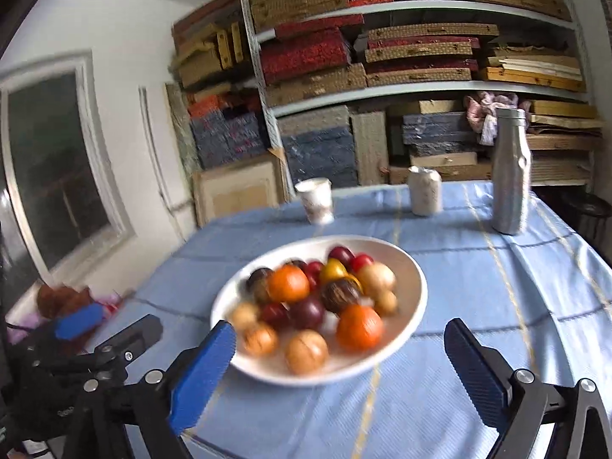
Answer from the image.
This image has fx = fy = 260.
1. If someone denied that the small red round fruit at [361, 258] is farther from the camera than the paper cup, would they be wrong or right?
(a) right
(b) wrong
(a) right
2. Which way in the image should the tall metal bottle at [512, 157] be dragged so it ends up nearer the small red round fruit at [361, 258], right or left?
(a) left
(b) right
(a) left
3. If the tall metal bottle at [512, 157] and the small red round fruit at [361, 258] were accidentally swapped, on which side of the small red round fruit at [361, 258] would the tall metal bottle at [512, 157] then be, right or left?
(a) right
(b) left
(b) left
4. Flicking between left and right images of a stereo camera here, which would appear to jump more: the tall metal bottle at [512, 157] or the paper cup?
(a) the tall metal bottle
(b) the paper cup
(a) the tall metal bottle
